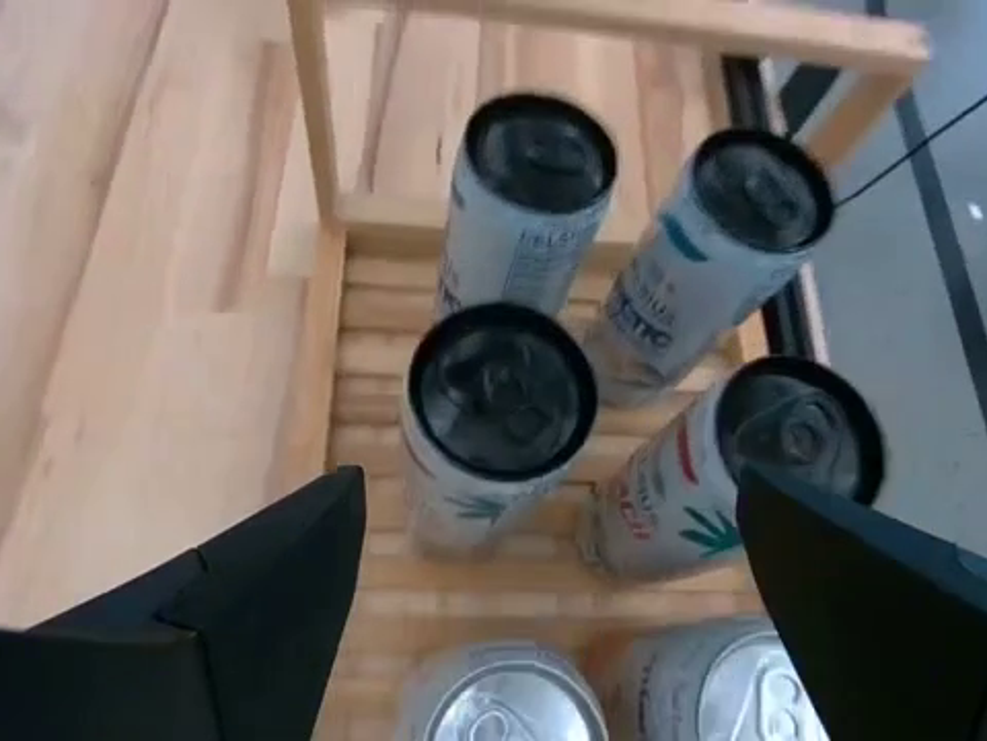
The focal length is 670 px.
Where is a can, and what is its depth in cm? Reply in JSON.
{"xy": [535, 157], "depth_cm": 23.1}
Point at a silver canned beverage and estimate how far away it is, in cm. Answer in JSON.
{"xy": [498, 690], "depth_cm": 19.5}
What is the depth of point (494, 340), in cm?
19.9
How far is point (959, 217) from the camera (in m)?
1.56
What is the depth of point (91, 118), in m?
0.39
